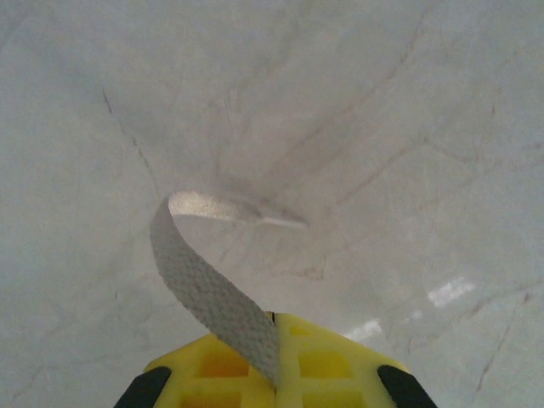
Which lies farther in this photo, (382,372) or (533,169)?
(533,169)

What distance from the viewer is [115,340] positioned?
0.507 feet

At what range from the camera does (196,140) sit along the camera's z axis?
13.2cm

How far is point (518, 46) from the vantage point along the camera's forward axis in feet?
0.361

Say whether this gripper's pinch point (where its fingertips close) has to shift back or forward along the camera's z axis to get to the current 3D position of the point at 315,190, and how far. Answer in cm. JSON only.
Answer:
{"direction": "forward", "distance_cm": 3.6}

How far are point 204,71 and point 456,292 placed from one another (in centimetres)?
12.8

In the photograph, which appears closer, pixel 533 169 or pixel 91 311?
pixel 533 169

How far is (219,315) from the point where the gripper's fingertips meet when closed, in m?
0.033

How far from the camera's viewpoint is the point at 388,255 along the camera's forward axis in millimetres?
128

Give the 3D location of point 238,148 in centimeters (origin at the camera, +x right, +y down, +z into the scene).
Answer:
(-1.2, -2.2, 13.0)

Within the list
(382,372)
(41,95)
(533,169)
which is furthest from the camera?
(41,95)

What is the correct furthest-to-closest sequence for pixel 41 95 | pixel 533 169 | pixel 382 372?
pixel 41 95 → pixel 533 169 → pixel 382 372

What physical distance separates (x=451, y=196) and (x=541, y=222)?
32 mm

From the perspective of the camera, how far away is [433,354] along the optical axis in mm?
133

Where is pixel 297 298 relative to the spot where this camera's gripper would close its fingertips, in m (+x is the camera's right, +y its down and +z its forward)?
(0.010, 0.003, 0.044)

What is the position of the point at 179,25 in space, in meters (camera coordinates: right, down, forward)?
(-0.033, -0.068, 0.125)

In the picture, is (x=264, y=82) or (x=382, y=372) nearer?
(x=382, y=372)

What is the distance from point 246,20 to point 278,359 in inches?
4.45

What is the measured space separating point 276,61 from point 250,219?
0.061 metres

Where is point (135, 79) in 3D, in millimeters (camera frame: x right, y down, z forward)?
(-52, -50, 131)

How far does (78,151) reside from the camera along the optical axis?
0.140m

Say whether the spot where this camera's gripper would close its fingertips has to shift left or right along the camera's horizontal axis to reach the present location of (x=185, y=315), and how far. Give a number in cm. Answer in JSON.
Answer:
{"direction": "left", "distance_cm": 3.8}

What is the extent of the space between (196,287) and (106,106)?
102 mm

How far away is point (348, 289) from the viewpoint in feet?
0.437

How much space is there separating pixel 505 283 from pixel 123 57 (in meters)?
0.170

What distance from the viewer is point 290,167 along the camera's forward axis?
0.128m

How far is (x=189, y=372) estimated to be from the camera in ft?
0.205
